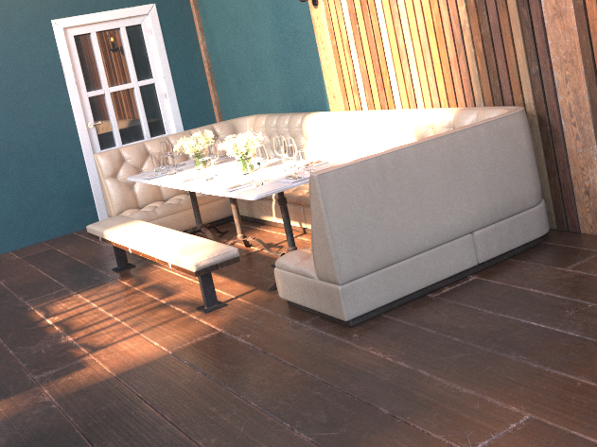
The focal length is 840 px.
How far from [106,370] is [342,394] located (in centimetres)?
158

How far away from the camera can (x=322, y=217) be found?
4428 millimetres

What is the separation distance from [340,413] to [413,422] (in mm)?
363

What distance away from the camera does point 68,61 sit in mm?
8835

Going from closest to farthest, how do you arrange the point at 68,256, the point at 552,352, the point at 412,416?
1. the point at 412,416
2. the point at 552,352
3. the point at 68,256

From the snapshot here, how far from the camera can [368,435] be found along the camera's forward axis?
3.40 metres

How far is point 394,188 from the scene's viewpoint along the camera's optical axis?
4595 millimetres

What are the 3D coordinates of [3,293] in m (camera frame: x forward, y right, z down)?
(7.08, -2.37, 0.54)

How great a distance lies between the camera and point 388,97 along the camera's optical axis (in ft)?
21.6

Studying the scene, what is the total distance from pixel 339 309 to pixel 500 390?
1.23 m

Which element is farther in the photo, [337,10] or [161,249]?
[337,10]

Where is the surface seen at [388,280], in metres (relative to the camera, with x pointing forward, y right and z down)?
(4.62, 0.49, 0.31)

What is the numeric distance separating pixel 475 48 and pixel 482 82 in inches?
9.4

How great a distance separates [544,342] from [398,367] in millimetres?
675

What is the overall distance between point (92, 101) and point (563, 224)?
5.56 metres

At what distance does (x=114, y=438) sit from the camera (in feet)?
12.9

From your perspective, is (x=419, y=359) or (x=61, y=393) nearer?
(x=419, y=359)

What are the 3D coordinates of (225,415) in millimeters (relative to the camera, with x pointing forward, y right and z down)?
(3887, -317, 842)

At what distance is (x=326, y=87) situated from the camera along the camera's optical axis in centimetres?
739

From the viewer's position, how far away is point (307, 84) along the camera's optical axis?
25.5 feet

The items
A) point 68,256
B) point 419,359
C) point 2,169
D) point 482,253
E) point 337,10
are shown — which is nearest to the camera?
point 419,359

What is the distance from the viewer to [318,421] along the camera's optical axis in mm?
3615

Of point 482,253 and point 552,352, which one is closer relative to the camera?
point 552,352
